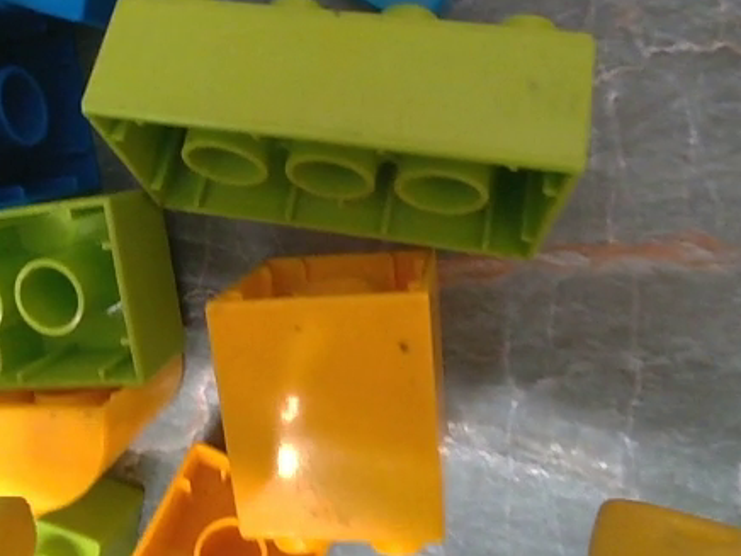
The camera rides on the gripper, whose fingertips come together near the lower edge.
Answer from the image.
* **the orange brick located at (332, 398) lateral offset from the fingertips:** right: 2 mm
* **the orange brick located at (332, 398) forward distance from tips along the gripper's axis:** 9 mm
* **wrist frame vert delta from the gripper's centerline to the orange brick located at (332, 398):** up: 16 mm
